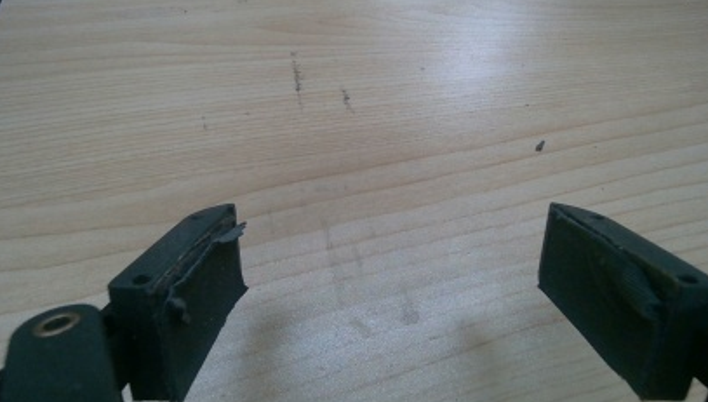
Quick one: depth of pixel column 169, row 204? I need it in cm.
Its depth is about 14.4 centimetres.

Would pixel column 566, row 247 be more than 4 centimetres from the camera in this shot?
yes

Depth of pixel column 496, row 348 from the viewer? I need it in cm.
It's roughly 12.0 centimetres from the lens.

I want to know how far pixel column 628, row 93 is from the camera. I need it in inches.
Maybe 7.4 inches.

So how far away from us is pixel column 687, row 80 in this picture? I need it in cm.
Maybe 19.3 centimetres.

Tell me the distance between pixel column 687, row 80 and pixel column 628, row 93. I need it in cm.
Around 3.6 centimetres.

